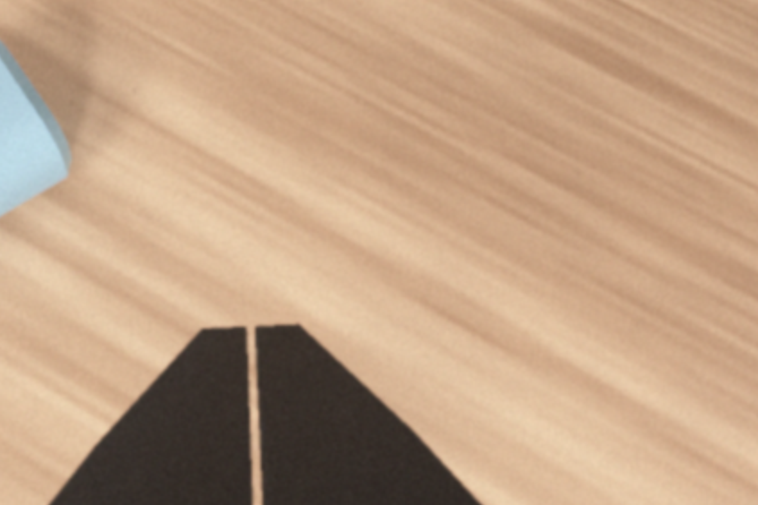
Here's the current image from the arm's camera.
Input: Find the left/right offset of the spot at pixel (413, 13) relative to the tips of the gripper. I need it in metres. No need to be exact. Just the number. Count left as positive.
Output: -0.05
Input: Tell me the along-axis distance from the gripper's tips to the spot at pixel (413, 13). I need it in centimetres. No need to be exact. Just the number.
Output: 12
